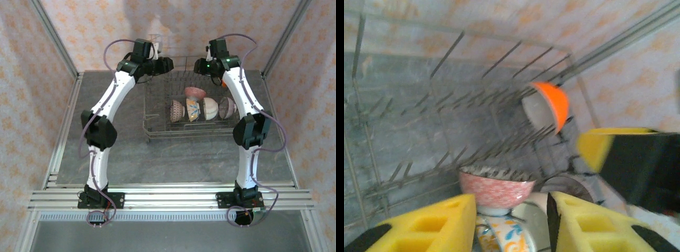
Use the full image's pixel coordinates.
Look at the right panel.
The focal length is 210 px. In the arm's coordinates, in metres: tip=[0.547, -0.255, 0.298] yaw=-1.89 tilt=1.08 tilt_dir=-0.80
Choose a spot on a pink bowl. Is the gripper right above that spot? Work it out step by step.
Pink bowl: pixel (496, 189)
Spot straight below the gripper: (385, 217)
Error right in the image: about 0.095 m
Error up in the image: about 0.032 m
Image right, in the arm's axes = (cos(yaw), sin(yaw)) = (cos(-1.89), sin(-1.89)) = (-0.314, -0.949)
Image up, in the arm's axes = (-sin(yaw), cos(yaw)) = (0.949, -0.314)
Move = error right * image right + error up * image up = 0.095 * (-0.314, -0.949) + 0.032 * (0.949, -0.314) = (0.001, -0.100) m
Goal = tip + move = (0.547, -0.255) + (0.001, -0.100) = (0.548, -0.355) m
Distance to move = sqrt(0.001^2 + (-0.100)^2) = 0.100 m
Lined up (within 0.02 m)? 0.100 >= 0.02, so no
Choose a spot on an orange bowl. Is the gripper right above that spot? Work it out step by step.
Orange bowl: pixel (551, 105)
Spot straight below the gripper: (385, 217)
Error right in the image: about 0.191 m
Error up in the image: about 0.181 m
Image right, in the arm's axes = (cos(yaw), sin(yaw)) = (cos(-1.89), sin(-1.89)) = (-0.314, -0.949)
Image up, in the arm's axes = (-sin(yaw), cos(yaw)) = (0.949, -0.314)
Move = error right * image right + error up * image up = 0.191 * (-0.314, -0.949) + 0.181 * (0.949, -0.314) = (0.112, -0.238) m
Goal = tip + move = (0.547, -0.255) + (0.112, -0.238) = (0.659, -0.493) m
Distance to move = sqrt(0.112^2 + (-0.238)^2) = 0.263 m
Lined up (within 0.02 m)? 0.263 >= 0.02, so no
